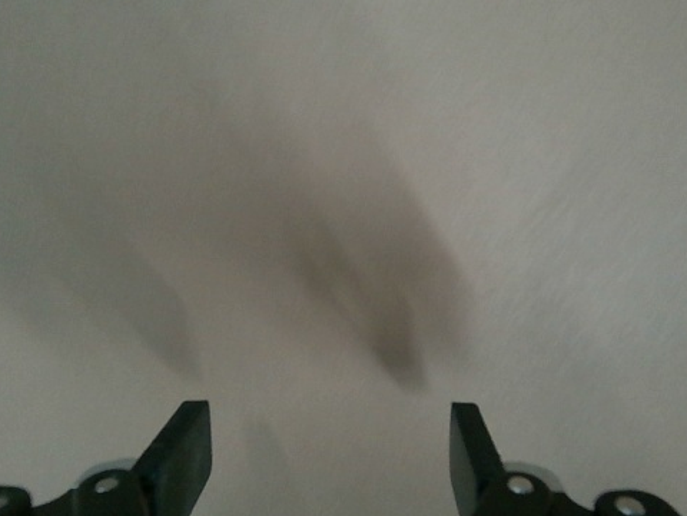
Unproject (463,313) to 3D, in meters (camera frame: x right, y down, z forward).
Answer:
(0.038, 0.017, 0.175)

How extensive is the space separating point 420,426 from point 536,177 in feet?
0.292

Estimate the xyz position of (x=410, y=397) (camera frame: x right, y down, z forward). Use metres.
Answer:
(0.022, 0.046, 0.183)

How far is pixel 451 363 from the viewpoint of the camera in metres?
0.179

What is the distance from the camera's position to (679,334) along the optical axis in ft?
0.561

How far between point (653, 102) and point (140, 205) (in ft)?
0.515

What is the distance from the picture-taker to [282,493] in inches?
7.69

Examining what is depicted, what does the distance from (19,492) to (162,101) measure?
108mm

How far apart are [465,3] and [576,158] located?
0.181 feet

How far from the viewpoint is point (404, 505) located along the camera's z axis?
193mm

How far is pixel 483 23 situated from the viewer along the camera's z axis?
0.154 metres

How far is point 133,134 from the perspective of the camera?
169mm

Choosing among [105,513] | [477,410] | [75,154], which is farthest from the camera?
[75,154]

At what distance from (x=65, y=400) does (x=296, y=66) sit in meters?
0.136

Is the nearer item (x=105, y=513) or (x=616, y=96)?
(x=105, y=513)

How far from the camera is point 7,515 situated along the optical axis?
104 mm

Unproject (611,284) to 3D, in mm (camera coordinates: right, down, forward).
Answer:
(83, 8, 169)

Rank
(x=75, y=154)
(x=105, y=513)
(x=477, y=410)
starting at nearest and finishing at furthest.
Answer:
(x=105, y=513) < (x=477, y=410) < (x=75, y=154)

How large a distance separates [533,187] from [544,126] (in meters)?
0.018

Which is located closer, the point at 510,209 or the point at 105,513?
the point at 105,513

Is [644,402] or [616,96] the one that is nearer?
[616,96]

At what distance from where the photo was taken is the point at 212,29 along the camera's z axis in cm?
16.0

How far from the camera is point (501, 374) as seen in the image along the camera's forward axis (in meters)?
0.179
